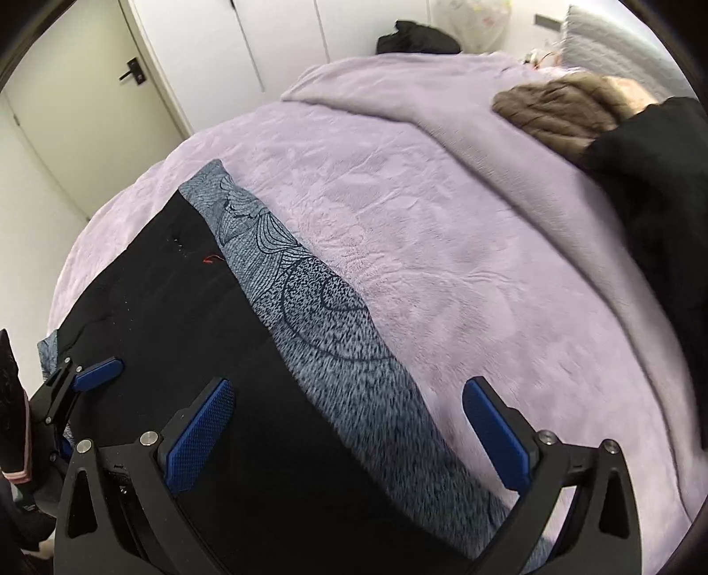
Distance of point (393, 432) from the lens? [meters] No need to be exact. 0.10m
Could you figure out which of point (410, 521) and point (209, 122) is farther away? point (209, 122)
What's the distance to point (209, 404) from the camera position? [meters] No need to be exact. 0.09m
Compute the depth of point (273, 270) in camera coordinates. [meters] No need to be exact. 0.16m
Depth reading at point (340, 129)? [meters] No need to be exact. 0.27m
Depth to point (523, 216), please. [meters] No need to be exact. 0.18m
